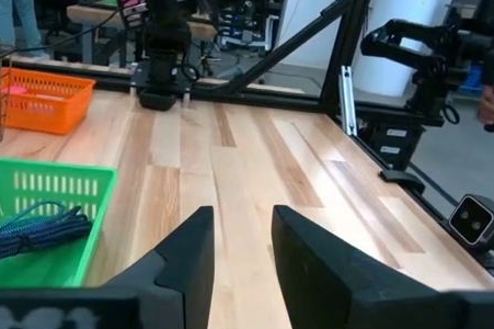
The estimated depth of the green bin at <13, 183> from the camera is 0.322 m.
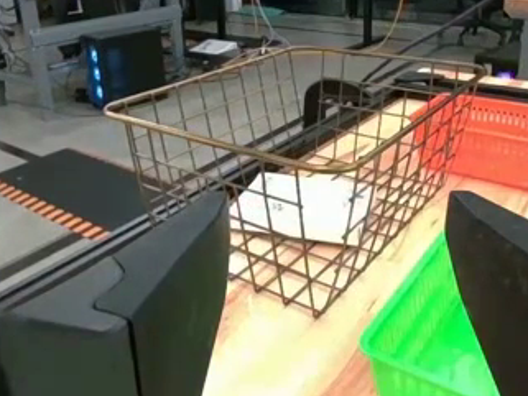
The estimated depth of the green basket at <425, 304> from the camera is 0.319 m.
